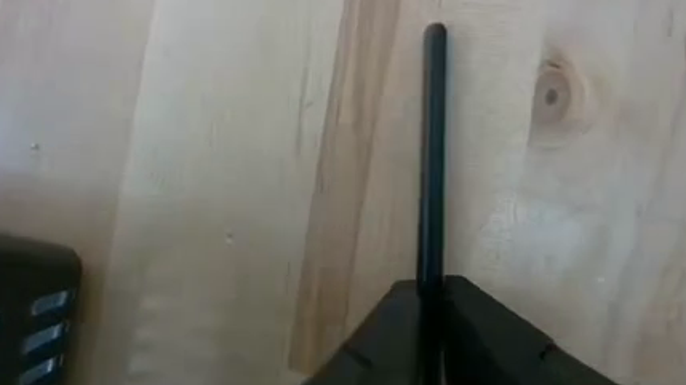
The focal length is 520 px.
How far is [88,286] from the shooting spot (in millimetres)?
109

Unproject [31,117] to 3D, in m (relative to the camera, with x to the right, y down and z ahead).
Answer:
(-0.065, -0.016, 0.113)

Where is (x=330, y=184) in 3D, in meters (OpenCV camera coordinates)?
(-0.002, -0.002, 0.103)

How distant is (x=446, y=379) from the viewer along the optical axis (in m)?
0.10

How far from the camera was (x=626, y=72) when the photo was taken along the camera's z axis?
0.10 meters

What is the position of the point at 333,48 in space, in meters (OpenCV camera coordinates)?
(-0.002, -0.029, 0.104)

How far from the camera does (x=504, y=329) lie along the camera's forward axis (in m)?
0.08

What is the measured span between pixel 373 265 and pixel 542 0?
2.41 inches

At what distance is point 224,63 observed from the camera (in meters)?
0.11

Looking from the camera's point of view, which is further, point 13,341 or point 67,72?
point 67,72

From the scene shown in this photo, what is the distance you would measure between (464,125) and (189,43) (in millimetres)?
58

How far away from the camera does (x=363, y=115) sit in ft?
0.34

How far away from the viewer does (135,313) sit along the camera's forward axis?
0.353ft

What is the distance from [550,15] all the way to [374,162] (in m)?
0.04

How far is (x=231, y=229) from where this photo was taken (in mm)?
105

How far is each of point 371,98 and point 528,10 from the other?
1.37 inches

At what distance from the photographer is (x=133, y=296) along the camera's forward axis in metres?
0.11

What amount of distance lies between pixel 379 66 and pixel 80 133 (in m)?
0.06

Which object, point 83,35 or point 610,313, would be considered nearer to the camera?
point 610,313
